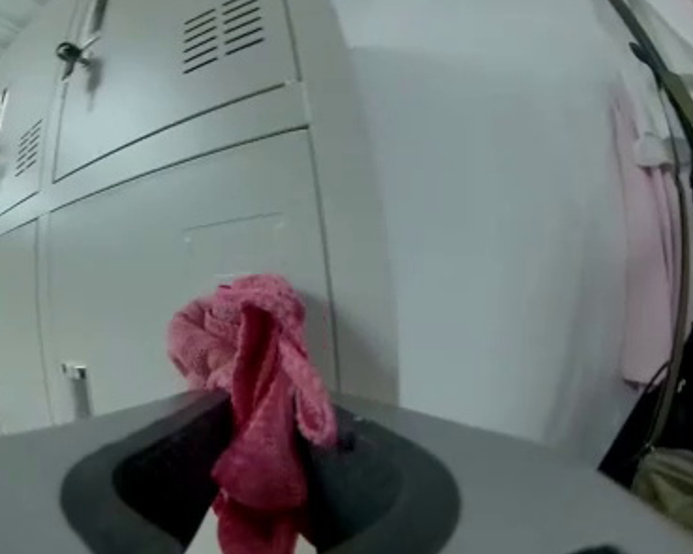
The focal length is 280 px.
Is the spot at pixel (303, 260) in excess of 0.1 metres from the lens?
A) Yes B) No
A)
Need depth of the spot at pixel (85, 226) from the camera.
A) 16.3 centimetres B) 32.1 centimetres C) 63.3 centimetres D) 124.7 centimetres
A)
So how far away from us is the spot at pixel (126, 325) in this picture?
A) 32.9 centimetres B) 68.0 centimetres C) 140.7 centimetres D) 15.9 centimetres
D)
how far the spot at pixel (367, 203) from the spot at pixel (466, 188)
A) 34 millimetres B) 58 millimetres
B)
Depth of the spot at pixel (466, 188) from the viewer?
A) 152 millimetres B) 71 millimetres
A)
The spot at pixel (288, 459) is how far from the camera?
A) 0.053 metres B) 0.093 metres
B)
